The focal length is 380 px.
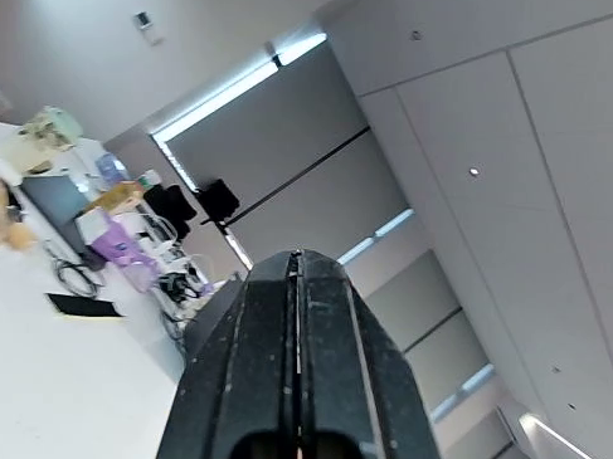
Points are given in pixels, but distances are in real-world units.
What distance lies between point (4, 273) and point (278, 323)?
1.977 ft

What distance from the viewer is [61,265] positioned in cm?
66.4

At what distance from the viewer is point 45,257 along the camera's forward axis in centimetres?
63.8

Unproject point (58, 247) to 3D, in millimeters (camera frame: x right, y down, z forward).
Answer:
(-472, 34, 705)

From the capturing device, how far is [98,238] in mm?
803

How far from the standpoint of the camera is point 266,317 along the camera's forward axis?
0.217ft

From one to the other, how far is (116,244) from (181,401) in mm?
878

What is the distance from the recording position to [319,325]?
65mm

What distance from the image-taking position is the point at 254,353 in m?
0.060

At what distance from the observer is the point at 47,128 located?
715 millimetres

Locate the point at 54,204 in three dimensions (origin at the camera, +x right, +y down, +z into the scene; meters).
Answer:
(-0.542, -0.054, 0.799)

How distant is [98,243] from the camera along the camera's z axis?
81.0cm

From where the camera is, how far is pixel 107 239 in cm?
81.6

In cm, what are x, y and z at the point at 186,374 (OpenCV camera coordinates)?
(-1.9, 2.3, 6.0)
